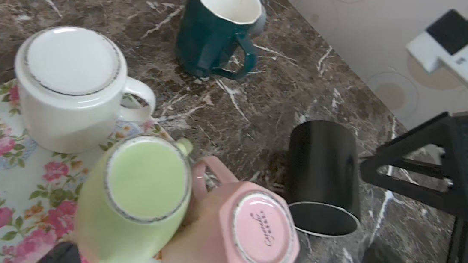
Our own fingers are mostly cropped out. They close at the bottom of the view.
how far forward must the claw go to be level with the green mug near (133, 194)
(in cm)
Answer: 7.1
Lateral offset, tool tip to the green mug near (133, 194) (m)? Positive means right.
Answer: -0.054
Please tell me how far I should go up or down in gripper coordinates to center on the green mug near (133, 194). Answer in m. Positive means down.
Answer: 0.045
